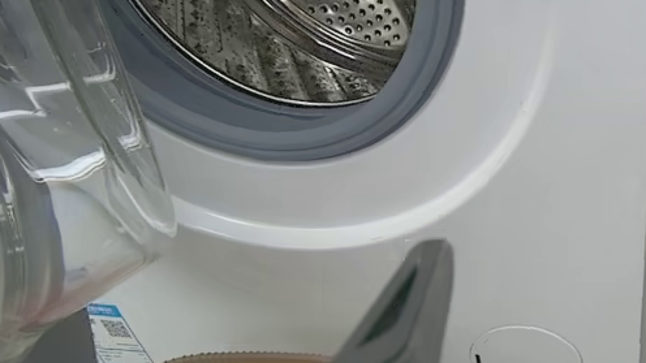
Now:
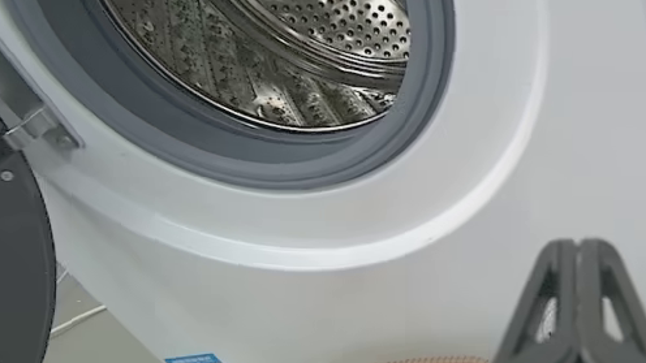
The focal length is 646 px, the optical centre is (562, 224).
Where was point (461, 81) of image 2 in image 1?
[451, 88]
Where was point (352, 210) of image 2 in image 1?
[305, 190]
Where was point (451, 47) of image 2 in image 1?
[449, 53]
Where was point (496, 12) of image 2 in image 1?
[504, 31]
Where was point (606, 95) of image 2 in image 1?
[592, 137]
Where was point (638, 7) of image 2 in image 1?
[644, 61]
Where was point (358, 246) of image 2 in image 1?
[302, 228]
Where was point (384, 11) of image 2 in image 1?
out of view
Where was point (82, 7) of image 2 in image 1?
out of view
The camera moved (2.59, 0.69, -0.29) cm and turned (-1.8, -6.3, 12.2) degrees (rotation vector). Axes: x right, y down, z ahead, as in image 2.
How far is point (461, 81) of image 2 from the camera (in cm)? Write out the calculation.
In image 1: (451, 88)
Lens distortion: small
Without the rotation = (451, 88) rotated by (1.8, 6.3, -12.2) degrees = (494, 88)
Disparity in x = 494 − 461 = 33 px
Pixels from centre = 494 − 562 = -68 px
Depth = (focal length × move right − pixels from centre × move ahead) ÷ disparity = (646 × 2.59 − (-68) × (-0.29)) ÷ 33 = (1673.14 − 19.72) ÷ 33 = 1653.42 ÷ 33 = 50.1 cm
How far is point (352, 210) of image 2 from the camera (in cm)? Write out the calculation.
In image 1: (305, 190)
Lens distortion: small
Without the rotation = (305, 190) rotated by (1.8, 6.3, -12.2) degrees = (380, 217)
Disparity in x = 380 − 352 = 28 px
Pixels from centre = 380 − 562 = -182 px
Depth = (focal length × move right − pixels from centre × move ahead) ÷ disparity = (646 × 2.59 − (-182) × (-0.29)) ÷ 28 = (1673.14 − 52.78) ÷ 28 = 1620.36 ÷ 28 = 57.9 cm
